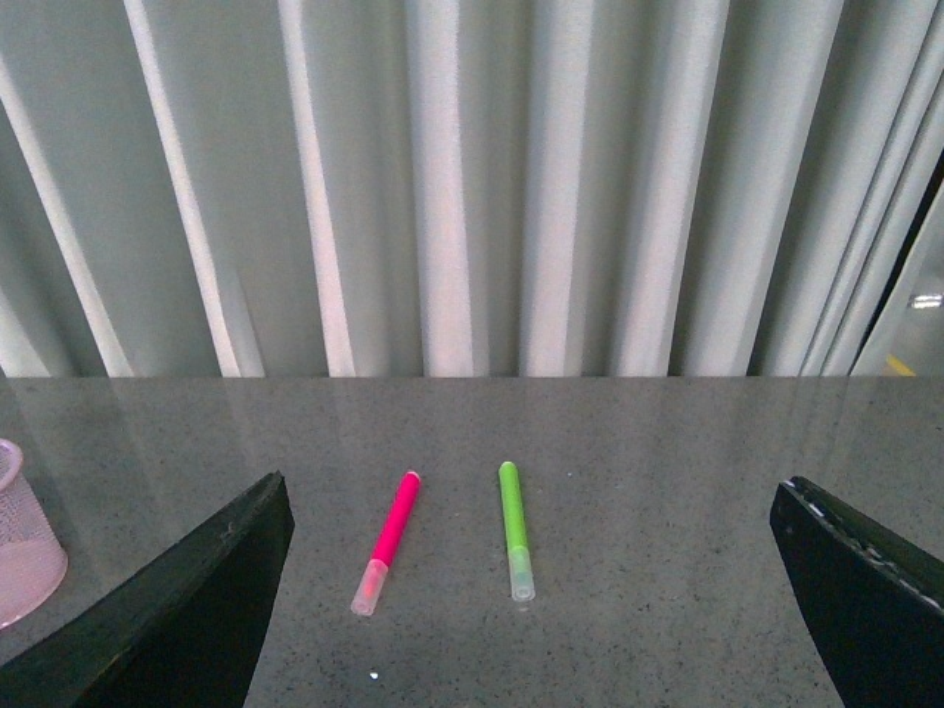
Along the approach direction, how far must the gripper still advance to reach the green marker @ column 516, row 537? 238 mm
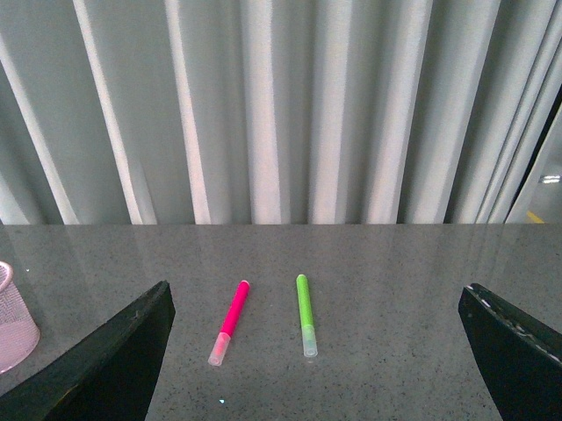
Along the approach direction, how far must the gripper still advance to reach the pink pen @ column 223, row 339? 207 mm
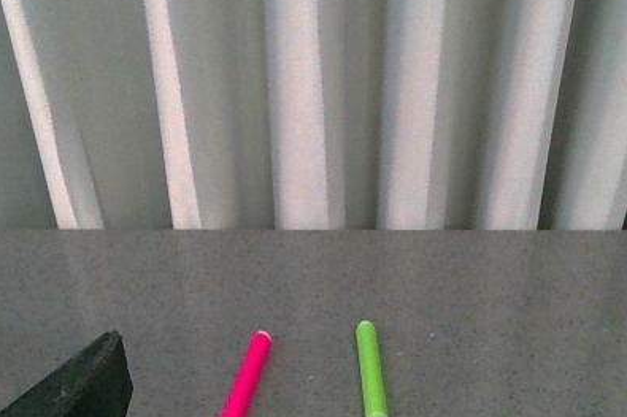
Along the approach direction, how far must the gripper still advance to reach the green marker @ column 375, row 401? 238 mm
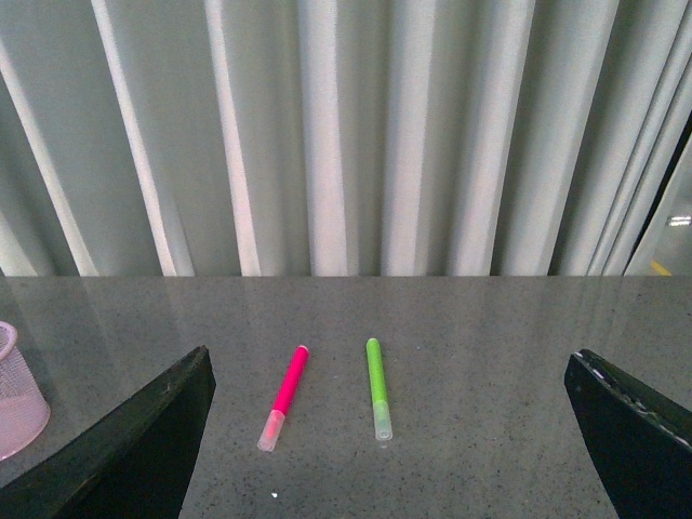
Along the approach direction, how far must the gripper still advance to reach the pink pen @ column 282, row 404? 222 mm
